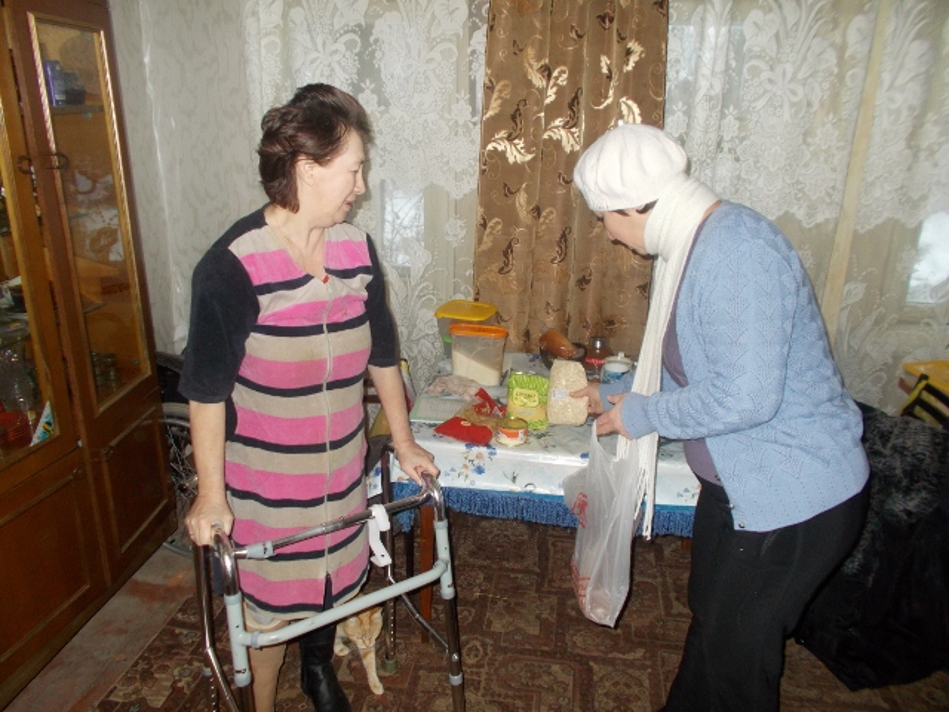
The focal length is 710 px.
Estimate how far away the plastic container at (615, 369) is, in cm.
235.3
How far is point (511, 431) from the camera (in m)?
1.97
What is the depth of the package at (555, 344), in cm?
246.7
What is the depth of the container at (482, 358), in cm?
245.0
